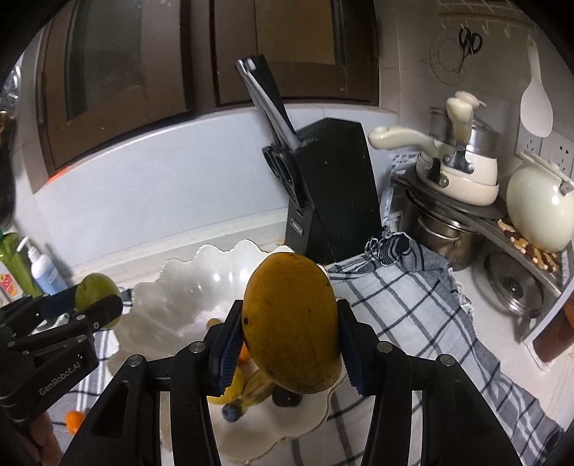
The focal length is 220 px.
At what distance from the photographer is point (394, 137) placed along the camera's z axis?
0.705ft

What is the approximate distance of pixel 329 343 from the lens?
0.299 ft

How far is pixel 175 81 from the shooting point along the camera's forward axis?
23.5 cm

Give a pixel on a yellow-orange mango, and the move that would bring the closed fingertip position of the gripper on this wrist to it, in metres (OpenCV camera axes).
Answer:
(290, 326), offset (-0.001, -0.003, -0.040)

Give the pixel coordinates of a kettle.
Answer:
[537,211]

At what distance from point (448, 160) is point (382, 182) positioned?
14.4 centimetres

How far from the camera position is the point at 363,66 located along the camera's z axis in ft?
1.15

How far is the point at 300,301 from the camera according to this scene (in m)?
0.10

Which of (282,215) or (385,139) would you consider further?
(282,215)

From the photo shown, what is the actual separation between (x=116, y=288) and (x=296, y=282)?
15.5 centimetres

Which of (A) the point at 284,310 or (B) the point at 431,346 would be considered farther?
(B) the point at 431,346

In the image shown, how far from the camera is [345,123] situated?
0.846 feet

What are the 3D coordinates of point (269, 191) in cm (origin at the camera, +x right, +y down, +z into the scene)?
(-3.7, -10.0, 39.3)

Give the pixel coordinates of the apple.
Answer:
[93,292]

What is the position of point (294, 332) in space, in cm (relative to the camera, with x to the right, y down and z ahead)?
(0.2, 3.6, 8.8)

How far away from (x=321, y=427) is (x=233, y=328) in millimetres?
186

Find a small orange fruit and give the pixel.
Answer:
(74, 419)

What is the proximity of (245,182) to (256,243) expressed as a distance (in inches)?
4.67

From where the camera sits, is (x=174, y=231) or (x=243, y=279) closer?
(x=243, y=279)

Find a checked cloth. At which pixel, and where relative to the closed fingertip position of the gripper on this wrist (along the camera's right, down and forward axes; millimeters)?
[412,323], offset (174, 73, 139)

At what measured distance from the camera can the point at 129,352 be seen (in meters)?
0.19

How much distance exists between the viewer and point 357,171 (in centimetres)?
28.5
